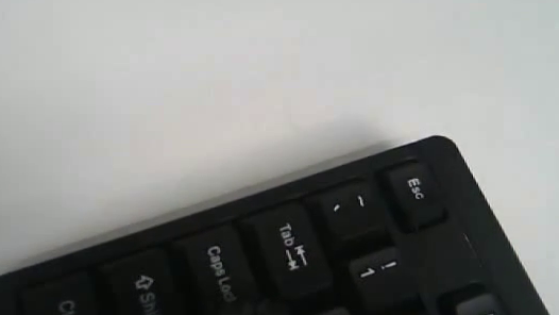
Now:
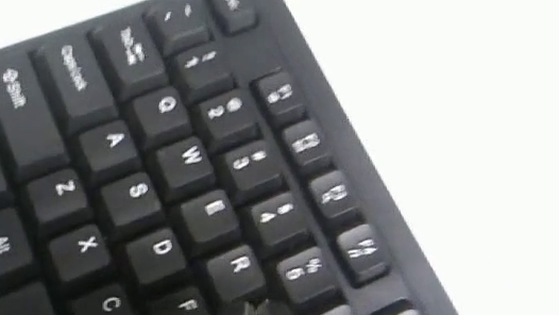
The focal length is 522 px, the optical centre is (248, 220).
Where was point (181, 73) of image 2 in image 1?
[354, 288]
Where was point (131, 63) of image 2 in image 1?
[291, 270]
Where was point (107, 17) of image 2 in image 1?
[260, 200]
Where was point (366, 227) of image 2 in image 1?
out of view
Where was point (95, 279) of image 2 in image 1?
out of view
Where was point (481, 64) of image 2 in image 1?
out of view
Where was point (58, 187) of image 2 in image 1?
out of view
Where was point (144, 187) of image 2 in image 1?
out of view
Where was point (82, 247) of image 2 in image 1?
out of view
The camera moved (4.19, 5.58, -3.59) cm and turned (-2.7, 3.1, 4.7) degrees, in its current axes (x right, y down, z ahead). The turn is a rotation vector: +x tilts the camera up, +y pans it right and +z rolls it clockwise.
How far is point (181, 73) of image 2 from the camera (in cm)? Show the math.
In image 1: (354, 288)
Lens distortion: small
With the camera's turn undone = (354, 288) rotated by (2.7, -3.1, -4.7) degrees = (329, 255)
Shift in y = 255 − 73 = 182 px
Pixels from centre = 255 − 220 = 35 px
Depth = (focal length × move down − pixels from centre × move ahead) ÷ shift = (522 × 5.58 − 35 × (-3.59)) ÷ 182 = (2912.76 − (-125.65)) ÷ 182 = 3038.41 ÷ 182 = 16.7 cm
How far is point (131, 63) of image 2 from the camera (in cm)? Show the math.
In image 1: (291, 270)
Lens distortion: small
With the camera's turn undone = (291, 270) rotated by (2.7, -3.1, -4.7) degrees = (266, 243)
Shift in y = 243 − 63 = 180 px
Pixels from centre = 243 − 220 = 23 px
Depth = (focal length × move down − pixels from centre × move ahead) ÷ shift = (522 × 5.58 − 23 × (-3.59)) ÷ 180 = (2912.76 − (-82.57)) ÷ 180 = 2995.33 ÷ 180 = 16.6 cm
